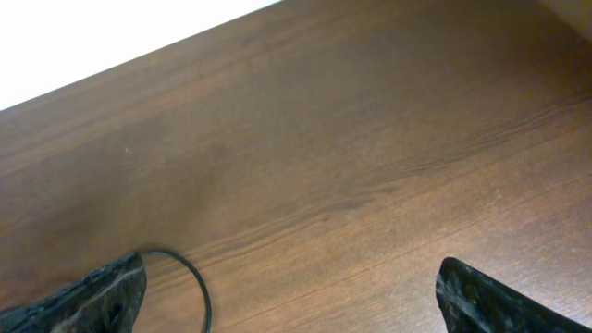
**Find the real distance, not the image one, between the spot at pixel (174, 266) and the spot at pixel (310, 303). Report lengths in centimetres.**
17.8

**The spot at pixel (375, 29) or the spot at pixel (392, 210): which one is nearer the camera?**
spot at pixel (392, 210)

**Which has the larger depth value, the spot at pixel (310, 303) or the spot at pixel (357, 157)?**
spot at pixel (357, 157)

**How far apart, point to point, are the spot at pixel (37, 272) and the spot at pixel (357, 157)? Report lengths in centimetres.**
46.2

**Let me check the distance from the spot at pixel (392, 210) to the spot at pixel (413, 141). Report lengths in centimetres.**
10.4

